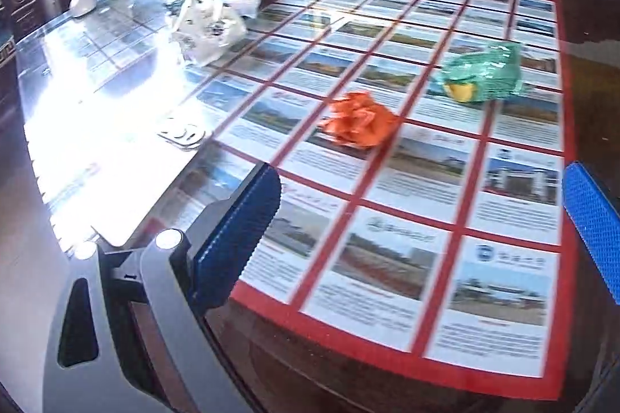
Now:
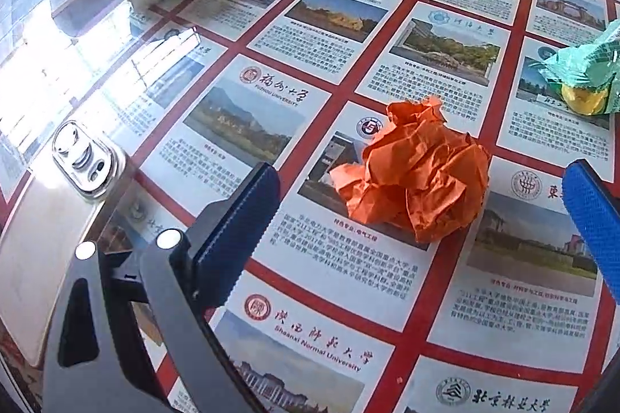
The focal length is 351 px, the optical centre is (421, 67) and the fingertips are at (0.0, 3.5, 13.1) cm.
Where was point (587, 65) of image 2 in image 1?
[447, 70]
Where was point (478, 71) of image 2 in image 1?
[401, 86]
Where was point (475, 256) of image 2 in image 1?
[391, 163]
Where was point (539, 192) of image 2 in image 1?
[428, 137]
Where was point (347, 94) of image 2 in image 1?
[329, 100]
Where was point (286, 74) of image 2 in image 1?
[296, 93]
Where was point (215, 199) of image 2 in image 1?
[261, 147]
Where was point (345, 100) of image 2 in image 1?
[329, 103]
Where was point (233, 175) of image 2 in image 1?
[271, 136]
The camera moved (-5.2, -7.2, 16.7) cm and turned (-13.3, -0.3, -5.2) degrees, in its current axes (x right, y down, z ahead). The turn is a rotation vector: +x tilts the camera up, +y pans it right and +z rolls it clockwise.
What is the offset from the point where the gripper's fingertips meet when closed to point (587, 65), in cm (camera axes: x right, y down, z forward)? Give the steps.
Match in image 1: (447, 70)
Lens distortion: too large to triangulate
Depth ≈ 15.9 cm
Right of the camera ≈ 8.1 cm
Down from the camera ≈ -0.1 cm
From the fingertips = (right, down, depth) - fingertips = (8.1, -0.1, 15.9) - (0.0, 3.5, 13.1) = (8.1, -3.6, 2.8) cm
Between the fingers? no
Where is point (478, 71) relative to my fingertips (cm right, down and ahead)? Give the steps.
Match in image 1: (401, 86)
Lens distortion: small
Without the rotation = (401, 86) rotated by (13.3, 0.3, 5.2) degrees = (405, 2)
Shift in x = 405 - 478 = -73 px
Pixels from centre = 405 - 421 = -16 px
Depth = (focal length × move right - pixels from centre × move ahead) / shift = (351 × (-5.2) - (-16) × 16.7) / (-73) = (-1825.2 - (-267.2)) / (-73) = -1558 / (-73) = 21.3 cm
Right of the camera = (x - centre x) × depth / focal length = (478 - 421) × 21.3 / 351 = 3.5 cm
Down from the camera = (y - centre y) × depth / focal length = (71 - 67) × 21.3 / 351 = 0.2 cm
From the fingertips = (right, down, depth) - fingertips = (3.5, 0.2, 21.3) - (0.0, 3.5, 13.1) = (3.5, -3.3, 8.2) cm
Between the fingers? no
